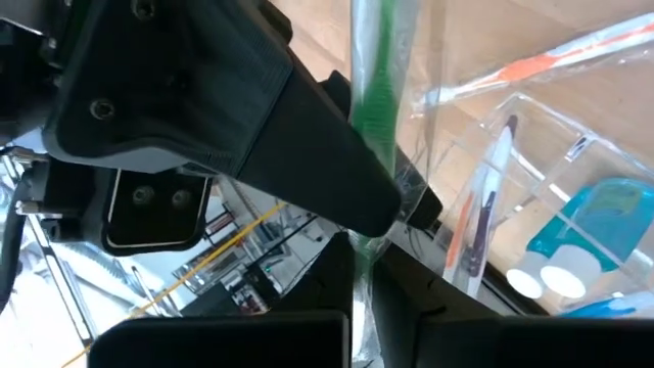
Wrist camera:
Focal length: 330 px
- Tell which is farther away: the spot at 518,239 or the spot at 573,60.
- the spot at 518,239
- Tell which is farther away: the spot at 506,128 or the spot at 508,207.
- the spot at 508,207
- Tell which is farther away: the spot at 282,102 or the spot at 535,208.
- the spot at 535,208
